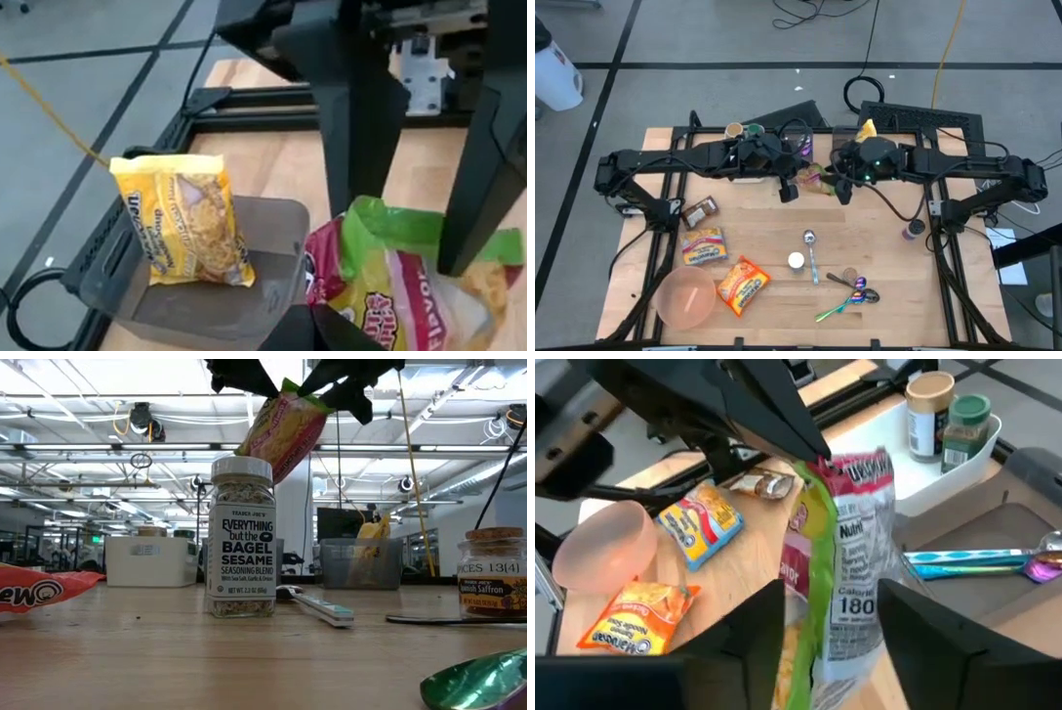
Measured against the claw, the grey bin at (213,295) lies left.
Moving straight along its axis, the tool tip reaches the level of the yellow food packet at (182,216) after 12.0 in.
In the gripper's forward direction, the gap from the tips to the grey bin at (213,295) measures 12.7 in.
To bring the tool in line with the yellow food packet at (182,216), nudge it left.
